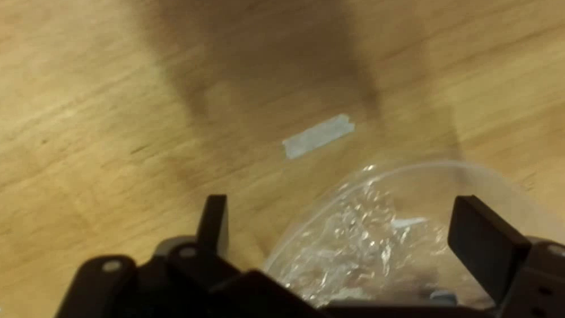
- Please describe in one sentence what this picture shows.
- The picture shows a pale strip resembling tape on a wood-grained surface, with a clear, rounded item containing crinkled transparent material beside it and the dark fingers of a gripper at the lower edge.
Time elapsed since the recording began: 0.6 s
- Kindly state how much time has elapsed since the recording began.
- The elapsed time is 0.6 s.
- Estimate the distance between the camera and the point at <425, 39>. Give it in cm. Return JSON.
- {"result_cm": 22.3}
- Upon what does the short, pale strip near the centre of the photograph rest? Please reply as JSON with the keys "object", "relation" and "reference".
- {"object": "pale strip", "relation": "on", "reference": "wood-grained surface"}
- Now find how far the point at <42, 14> is from the whitish tape strip at pixel <317, 136>. Give it in cm. Return JSON.
- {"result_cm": 14.8}
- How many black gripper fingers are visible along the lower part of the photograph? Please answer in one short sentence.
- Two black gripper fingers are visible.
- How long would a straight line from the point at <425, 39> to the point at <73, 160> be in cm? Return JSON.
- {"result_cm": 19.7}
